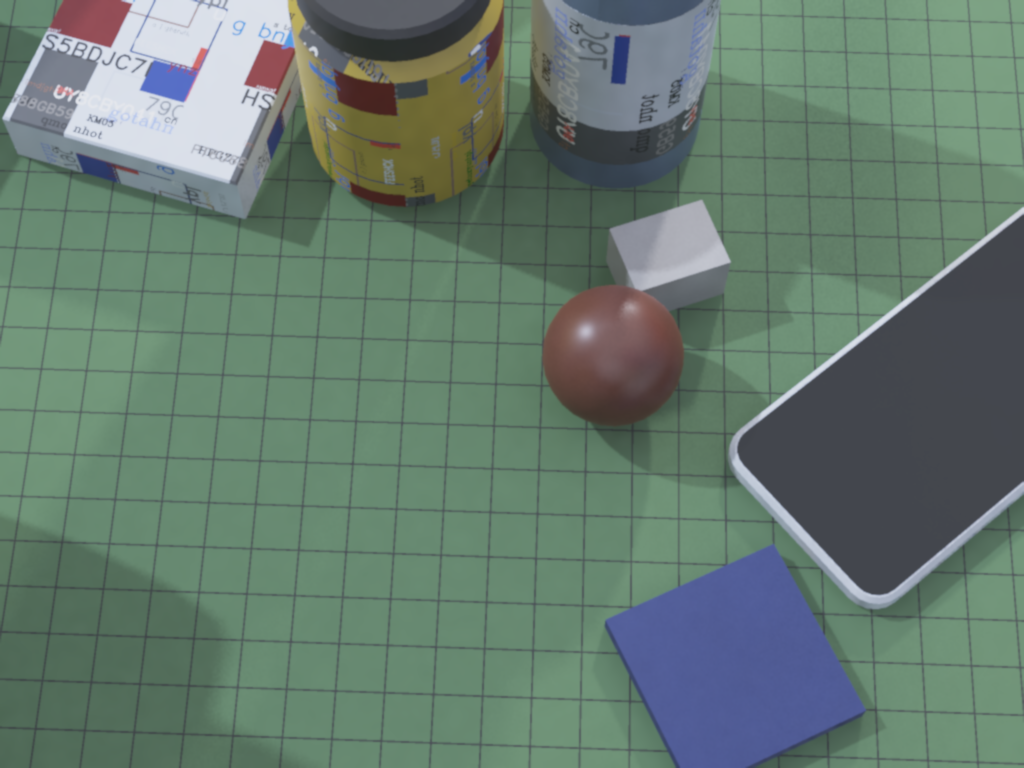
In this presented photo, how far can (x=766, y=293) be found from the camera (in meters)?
0.608

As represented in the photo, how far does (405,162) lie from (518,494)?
10.9cm

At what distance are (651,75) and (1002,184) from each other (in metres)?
0.136

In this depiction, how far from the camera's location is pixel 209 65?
617mm

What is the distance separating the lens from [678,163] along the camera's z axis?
0.627 metres

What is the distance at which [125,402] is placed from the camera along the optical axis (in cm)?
59.2

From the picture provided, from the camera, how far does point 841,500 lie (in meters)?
0.570

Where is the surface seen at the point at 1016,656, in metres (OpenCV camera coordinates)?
(0.148, 0.080, 0.558)

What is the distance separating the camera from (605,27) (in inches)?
21.42

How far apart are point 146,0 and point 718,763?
308 mm

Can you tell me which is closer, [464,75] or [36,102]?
[464,75]

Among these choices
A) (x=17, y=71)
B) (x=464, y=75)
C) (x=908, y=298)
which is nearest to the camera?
(x=464, y=75)

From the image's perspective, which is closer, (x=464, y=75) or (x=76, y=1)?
(x=464, y=75)

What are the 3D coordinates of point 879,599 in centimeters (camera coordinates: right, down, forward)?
(10.8, 6.3, 55.8)

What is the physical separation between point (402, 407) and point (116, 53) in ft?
0.497

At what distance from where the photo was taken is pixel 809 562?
1.871 feet

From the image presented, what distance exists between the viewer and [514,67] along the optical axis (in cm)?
64.4

